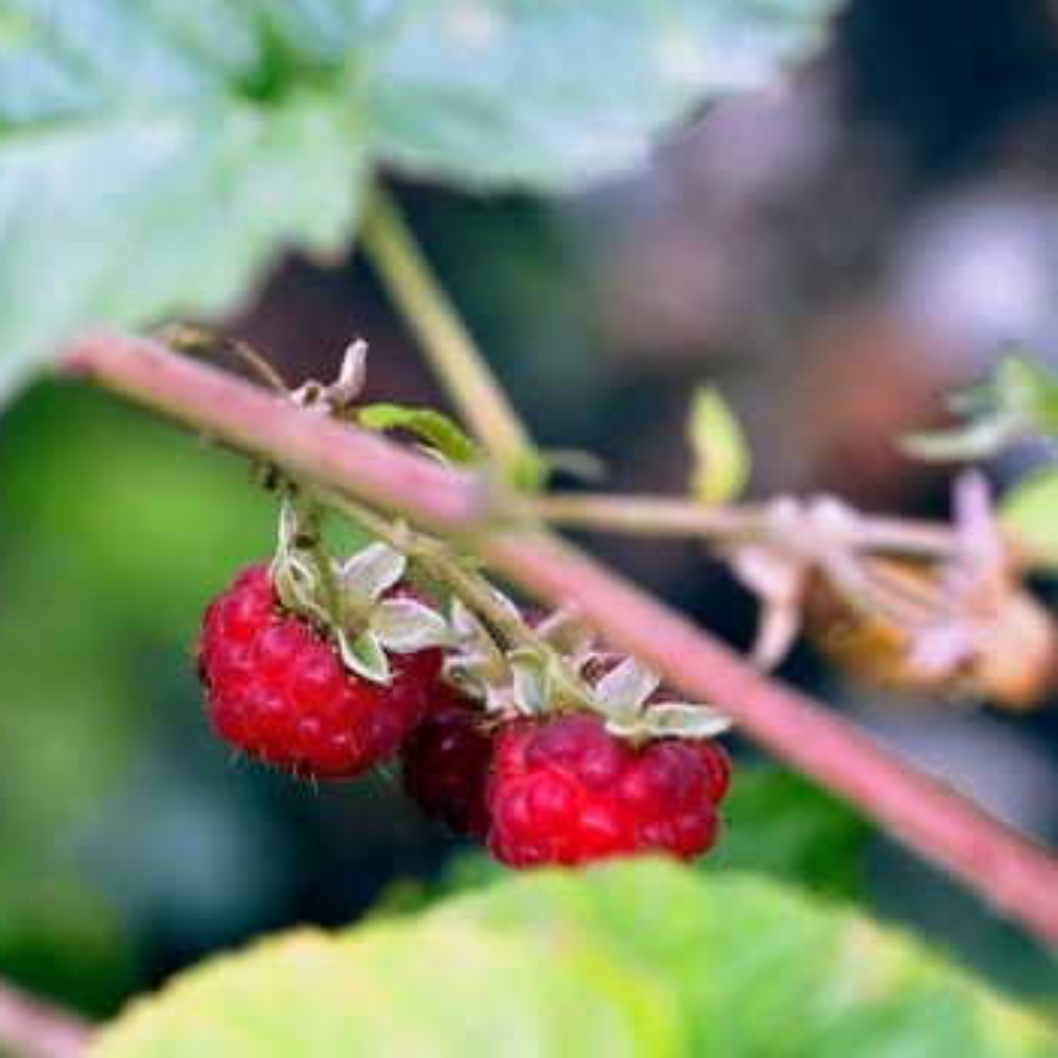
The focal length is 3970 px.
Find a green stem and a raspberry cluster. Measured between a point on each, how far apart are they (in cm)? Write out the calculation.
Green stem: at (439, 331), depth ≈ 25.7 cm
Raspberry cluster: at (457, 742), depth ≈ 31.5 cm
Offset in the image plane ≈ 3.0 cm
Depth offset = 31.5 − 25.7 = 5.8 cm
Total distance = √(offset in the image plane² + depth offset²) = √(3.0² + 5.8²) = 6.5 cm
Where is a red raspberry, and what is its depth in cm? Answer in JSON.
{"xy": [600, 793], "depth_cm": 29.4}
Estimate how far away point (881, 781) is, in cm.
25.0
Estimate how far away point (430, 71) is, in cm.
25.9
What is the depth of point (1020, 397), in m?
0.273
